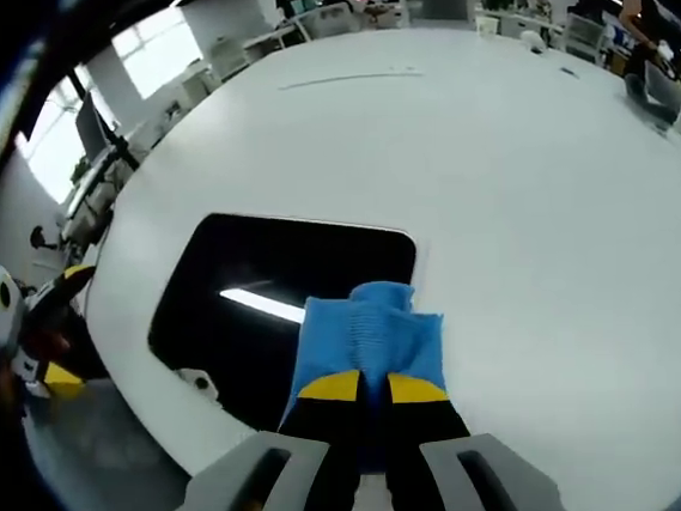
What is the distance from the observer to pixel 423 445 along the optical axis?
54mm

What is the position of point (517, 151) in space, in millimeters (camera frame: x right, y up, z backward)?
(174, 106, -191)

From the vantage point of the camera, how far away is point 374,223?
18.9 cm

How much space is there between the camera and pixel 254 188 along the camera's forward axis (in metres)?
0.256

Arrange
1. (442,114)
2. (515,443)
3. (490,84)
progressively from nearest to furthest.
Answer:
(515,443) < (442,114) < (490,84)

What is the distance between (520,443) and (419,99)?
0.368m

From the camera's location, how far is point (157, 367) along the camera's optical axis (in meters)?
0.176

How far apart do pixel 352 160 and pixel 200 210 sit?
189 millimetres

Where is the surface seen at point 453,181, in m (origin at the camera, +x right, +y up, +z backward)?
(0.093, 0.063, -0.191)

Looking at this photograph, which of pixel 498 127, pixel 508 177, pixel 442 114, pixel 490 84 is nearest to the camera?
pixel 508 177

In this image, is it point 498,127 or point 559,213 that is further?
point 498,127

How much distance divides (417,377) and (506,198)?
158 mm

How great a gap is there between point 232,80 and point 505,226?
0.981m

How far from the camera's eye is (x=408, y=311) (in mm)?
121

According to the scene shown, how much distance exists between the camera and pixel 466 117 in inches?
9.24

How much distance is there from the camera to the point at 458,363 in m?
0.124

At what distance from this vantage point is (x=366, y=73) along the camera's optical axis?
0.371 m

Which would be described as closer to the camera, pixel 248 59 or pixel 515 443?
pixel 515 443

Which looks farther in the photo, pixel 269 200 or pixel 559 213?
pixel 269 200

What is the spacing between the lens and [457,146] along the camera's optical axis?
21.1 cm

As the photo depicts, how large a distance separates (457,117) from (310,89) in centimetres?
27.8

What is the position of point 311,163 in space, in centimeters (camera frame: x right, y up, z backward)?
(-3.1, 9.6, -25.1)

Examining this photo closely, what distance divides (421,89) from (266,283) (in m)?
0.330
